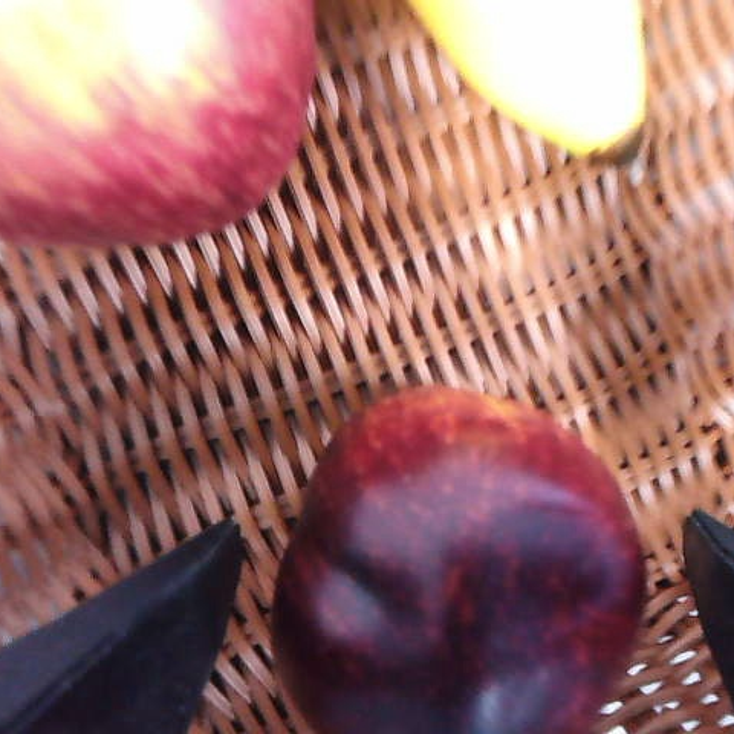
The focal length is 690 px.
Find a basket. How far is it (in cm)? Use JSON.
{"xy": [500, 276], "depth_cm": 15.4}
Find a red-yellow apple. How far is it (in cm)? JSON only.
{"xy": [120, 107], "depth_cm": 8.6}
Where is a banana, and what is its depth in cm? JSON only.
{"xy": [554, 63], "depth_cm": 12.2}
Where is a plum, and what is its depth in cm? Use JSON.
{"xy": [462, 568], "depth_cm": 9.2}
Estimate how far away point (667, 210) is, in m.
0.149
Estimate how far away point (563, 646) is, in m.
0.096
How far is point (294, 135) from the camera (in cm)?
11.4
